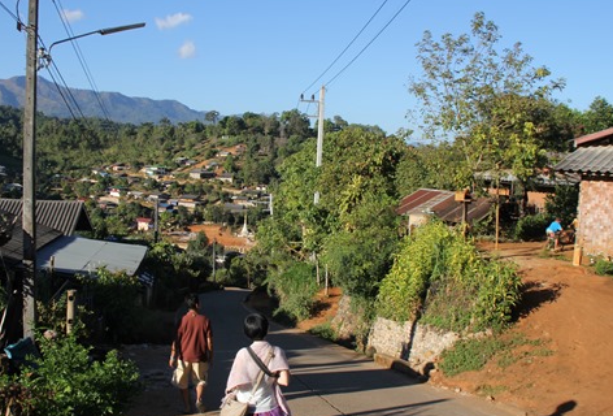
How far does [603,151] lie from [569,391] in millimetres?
8138

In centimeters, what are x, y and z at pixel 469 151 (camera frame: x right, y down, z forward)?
(513, -178, 2209)

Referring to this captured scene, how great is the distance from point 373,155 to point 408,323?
1154 cm

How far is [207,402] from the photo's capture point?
944 cm

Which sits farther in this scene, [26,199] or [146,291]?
[146,291]

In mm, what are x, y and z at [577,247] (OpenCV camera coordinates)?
(6490, 951, 16953)

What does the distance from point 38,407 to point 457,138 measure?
18.9m

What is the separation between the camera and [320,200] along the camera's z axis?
27.4 meters

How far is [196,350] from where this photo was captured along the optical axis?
27.8 feet

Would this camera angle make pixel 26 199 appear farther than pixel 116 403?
Yes

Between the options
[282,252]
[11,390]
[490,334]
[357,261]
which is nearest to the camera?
[11,390]

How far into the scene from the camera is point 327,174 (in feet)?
86.3

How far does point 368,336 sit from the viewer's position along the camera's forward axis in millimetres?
18285

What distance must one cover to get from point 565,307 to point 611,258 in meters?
3.51

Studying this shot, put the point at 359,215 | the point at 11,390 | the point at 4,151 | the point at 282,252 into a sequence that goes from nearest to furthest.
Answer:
the point at 11,390, the point at 359,215, the point at 282,252, the point at 4,151

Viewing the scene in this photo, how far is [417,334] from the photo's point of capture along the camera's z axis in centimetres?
1522

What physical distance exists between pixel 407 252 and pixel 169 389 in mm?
7837

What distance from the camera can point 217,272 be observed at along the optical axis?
52.4 m

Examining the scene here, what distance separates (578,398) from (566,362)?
1318 mm

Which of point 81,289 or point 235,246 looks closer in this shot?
point 81,289

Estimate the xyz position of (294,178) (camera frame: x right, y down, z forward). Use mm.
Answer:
(-539, -1261, 29926)

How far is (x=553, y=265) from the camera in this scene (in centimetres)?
1683

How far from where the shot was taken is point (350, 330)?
19.9 meters
